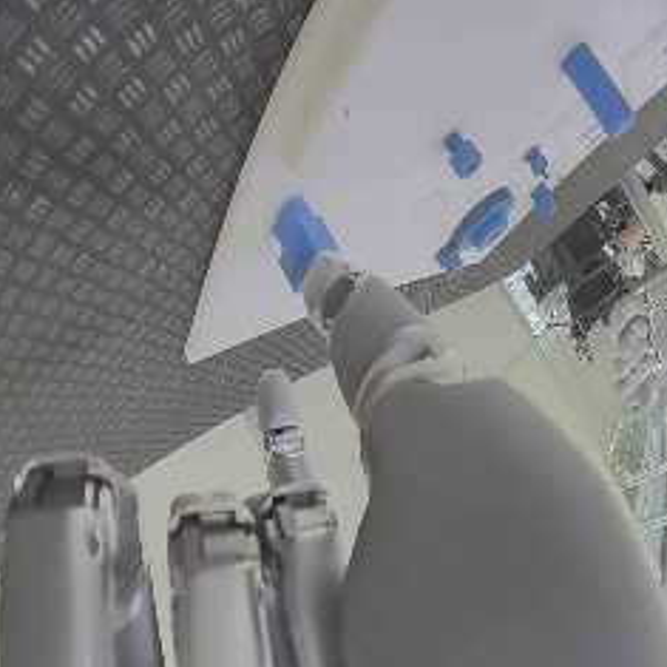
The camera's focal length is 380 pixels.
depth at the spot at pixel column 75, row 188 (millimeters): 97
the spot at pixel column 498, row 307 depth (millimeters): 1282
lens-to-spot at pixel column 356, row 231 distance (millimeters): 214
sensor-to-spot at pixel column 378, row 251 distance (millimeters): 259
